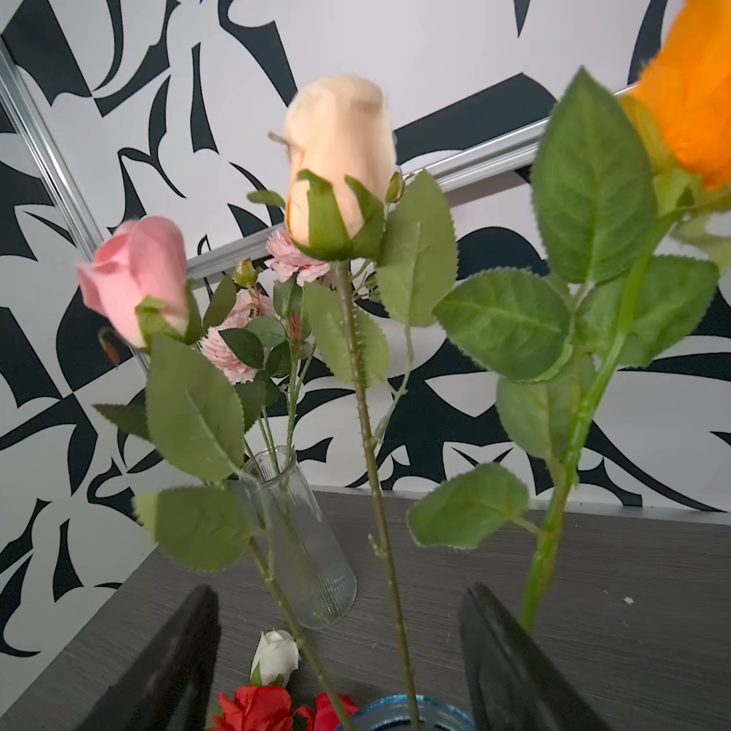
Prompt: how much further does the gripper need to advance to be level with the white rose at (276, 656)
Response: ~204 mm.

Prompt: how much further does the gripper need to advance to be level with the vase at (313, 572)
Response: ~269 mm.

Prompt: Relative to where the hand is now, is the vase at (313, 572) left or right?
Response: Left.

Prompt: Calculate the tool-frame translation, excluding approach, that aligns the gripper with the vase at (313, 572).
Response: Left: 31 mm, then down: 330 mm.

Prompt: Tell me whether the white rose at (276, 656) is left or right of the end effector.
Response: Left.

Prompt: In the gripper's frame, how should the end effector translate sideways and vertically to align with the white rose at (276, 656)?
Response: Left: 68 mm, then down: 372 mm.

